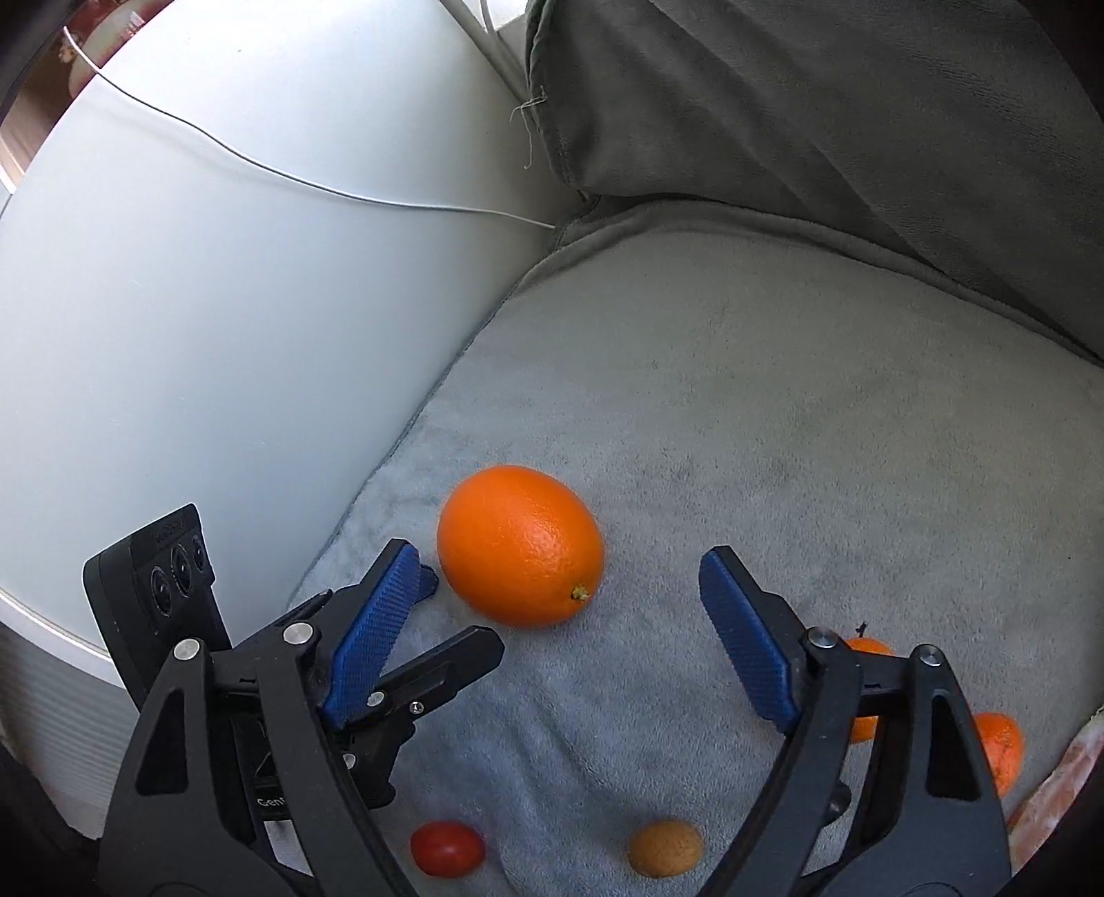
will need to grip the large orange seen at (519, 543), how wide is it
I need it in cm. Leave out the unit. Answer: 6.8
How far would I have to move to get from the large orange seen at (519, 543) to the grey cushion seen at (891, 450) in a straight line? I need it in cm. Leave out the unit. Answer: 15.2
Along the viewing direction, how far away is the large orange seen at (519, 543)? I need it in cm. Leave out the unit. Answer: 14.7
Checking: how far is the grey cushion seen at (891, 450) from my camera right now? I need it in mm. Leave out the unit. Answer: 132
